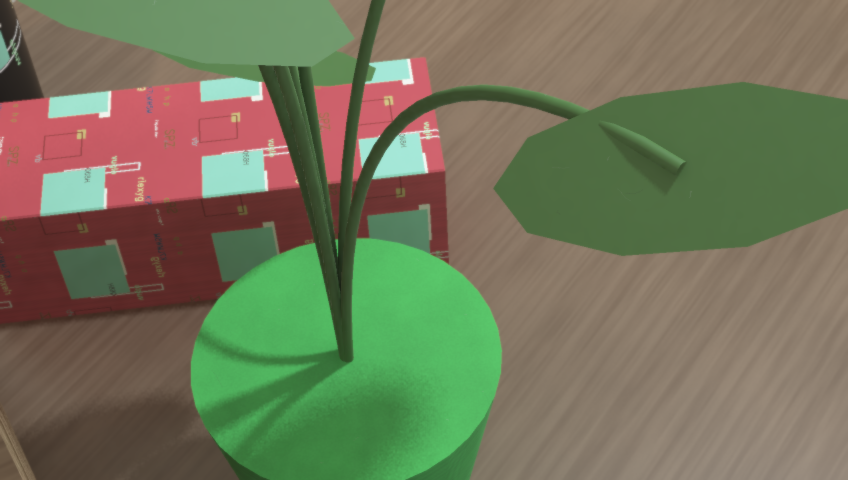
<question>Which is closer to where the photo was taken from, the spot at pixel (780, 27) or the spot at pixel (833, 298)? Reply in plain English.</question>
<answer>The spot at pixel (833, 298) is closest.</answer>
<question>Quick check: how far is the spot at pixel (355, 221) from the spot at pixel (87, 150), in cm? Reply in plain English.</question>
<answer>My estimate is 24.2 cm.</answer>
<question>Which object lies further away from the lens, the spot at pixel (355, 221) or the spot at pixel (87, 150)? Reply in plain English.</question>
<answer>The spot at pixel (87, 150), I'd say.</answer>
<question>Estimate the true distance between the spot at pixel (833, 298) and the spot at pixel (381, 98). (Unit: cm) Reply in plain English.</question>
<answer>Somewhere around 23.4 cm.</answer>
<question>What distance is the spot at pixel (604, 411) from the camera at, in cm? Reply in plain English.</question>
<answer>Approximately 63.5 cm.</answer>
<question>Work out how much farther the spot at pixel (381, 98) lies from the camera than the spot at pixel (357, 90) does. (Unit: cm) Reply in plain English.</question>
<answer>Around 23.7 cm deeper.</answer>
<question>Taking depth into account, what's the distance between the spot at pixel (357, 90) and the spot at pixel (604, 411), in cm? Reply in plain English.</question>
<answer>Around 26.0 cm, point to point.</answer>
